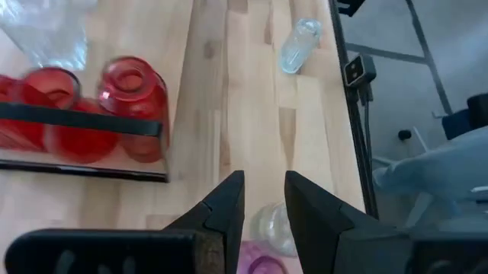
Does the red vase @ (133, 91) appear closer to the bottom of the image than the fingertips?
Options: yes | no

no

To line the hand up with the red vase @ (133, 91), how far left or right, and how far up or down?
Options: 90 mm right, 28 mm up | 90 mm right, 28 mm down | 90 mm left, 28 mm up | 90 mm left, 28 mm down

90 mm left, 28 mm up

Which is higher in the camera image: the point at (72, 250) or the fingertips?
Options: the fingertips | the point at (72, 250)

the fingertips

